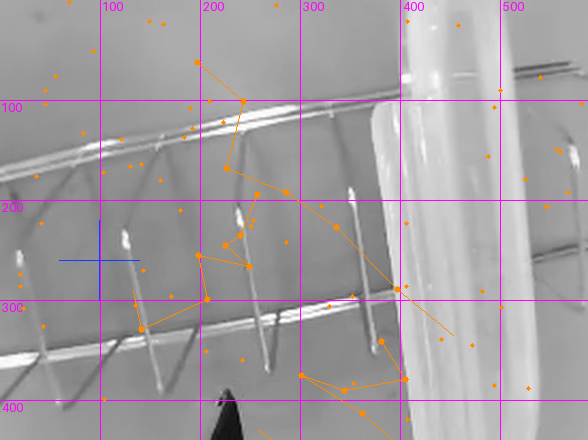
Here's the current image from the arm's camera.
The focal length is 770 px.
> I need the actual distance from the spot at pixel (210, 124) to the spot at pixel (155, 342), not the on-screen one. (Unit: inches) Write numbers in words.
Four inches.
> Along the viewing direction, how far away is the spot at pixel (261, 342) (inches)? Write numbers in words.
Fourteen inches.
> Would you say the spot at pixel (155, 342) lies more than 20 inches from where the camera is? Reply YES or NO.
NO.
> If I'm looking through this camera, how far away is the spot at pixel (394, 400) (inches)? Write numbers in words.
Fourteen inches.
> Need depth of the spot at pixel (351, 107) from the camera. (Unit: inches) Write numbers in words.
Thirteen inches.
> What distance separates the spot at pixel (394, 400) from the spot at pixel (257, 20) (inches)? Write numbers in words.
Seven inches.
